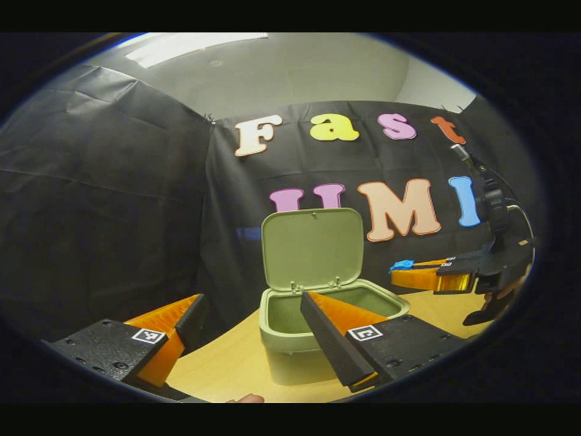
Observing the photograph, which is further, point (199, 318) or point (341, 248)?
point (341, 248)

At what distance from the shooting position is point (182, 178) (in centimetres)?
73.4

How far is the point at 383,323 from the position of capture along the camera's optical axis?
0.079 m

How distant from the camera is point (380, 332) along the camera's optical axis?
69mm

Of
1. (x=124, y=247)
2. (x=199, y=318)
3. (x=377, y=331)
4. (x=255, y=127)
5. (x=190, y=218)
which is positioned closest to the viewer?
(x=377, y=331)

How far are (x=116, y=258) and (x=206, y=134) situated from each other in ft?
3.044

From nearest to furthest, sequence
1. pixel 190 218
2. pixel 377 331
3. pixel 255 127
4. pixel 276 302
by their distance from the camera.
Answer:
pixel 377 331
pixel 276 302
pixel 190 218
pixel 255 127

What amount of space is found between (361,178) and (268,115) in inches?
25.03

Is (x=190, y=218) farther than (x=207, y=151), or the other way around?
(x=207, y=151)

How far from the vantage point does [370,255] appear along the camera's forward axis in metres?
0.740

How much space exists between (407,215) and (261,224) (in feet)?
2.104

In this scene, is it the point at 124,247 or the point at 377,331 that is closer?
the point at 377,331

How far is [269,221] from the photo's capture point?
0.328m

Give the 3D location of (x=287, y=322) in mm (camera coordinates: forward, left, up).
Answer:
(345, -5, -246)

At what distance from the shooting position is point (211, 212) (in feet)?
2.858

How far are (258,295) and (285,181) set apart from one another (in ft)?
2.011

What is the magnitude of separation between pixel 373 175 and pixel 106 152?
1002 mm

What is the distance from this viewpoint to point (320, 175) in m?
0.795

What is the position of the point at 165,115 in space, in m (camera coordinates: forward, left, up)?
(0.622, 0.548, 0.557)

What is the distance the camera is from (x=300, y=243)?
34.1 cm

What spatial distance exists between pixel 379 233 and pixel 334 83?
138.6 centimetres

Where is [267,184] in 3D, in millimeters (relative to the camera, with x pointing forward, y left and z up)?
(859, 104, 172)

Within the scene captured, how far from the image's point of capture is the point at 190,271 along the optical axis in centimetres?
71.5
